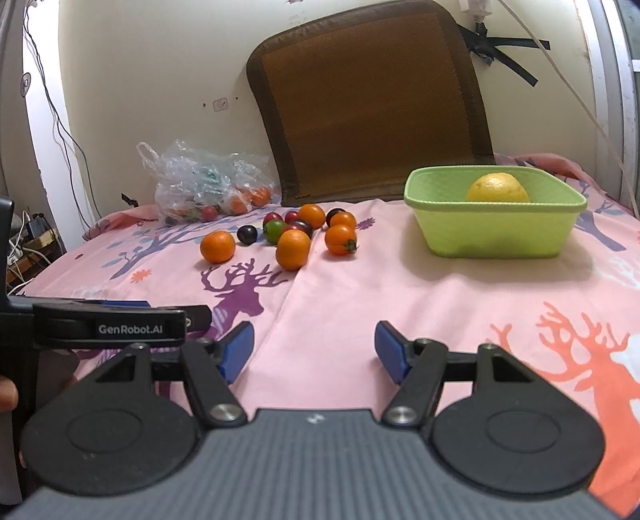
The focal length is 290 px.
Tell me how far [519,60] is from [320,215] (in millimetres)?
476

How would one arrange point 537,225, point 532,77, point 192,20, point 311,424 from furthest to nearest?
point 192,20 > point 532,77 > point 537,225 > point 311,424

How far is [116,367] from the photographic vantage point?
0.219 ft

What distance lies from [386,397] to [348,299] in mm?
94

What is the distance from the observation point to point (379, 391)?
0.139 meters

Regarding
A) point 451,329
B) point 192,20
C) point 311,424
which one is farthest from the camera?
point 192,20

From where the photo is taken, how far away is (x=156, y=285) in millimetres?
308

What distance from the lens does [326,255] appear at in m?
0.293

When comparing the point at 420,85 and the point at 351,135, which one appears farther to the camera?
the point at 351,135

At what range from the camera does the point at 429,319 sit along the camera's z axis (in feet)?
0.581

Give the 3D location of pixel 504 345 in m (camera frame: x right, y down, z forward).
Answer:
(0.112, 0.053, 0.142)

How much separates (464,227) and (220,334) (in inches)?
8.24

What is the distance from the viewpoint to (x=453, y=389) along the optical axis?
12.2 centimetres

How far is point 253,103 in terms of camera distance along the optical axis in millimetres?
518

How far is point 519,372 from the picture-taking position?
63 mm

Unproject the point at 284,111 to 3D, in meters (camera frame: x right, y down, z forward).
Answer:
(-0.054, -0.267, 0.503)

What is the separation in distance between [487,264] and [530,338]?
9.2 centimetres

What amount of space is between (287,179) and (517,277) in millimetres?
459

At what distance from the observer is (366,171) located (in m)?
0.506

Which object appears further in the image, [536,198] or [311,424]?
[536,198]

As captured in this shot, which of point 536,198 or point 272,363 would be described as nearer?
point 272,363

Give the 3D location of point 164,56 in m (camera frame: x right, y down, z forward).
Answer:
(-0.339, -0.454, 0.498)

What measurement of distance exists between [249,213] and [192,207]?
0.112 metres
